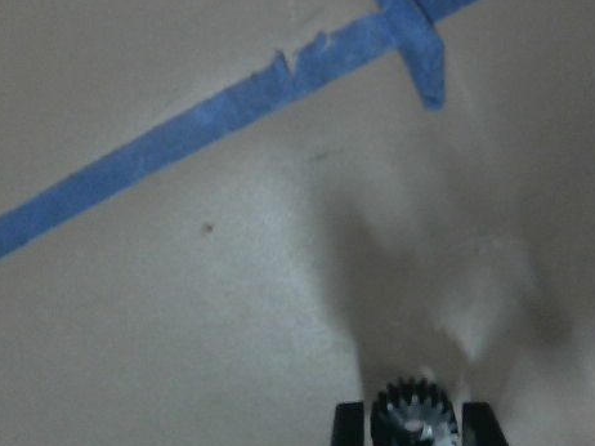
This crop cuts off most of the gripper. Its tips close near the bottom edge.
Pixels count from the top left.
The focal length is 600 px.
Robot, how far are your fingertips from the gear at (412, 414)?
0.5 inches

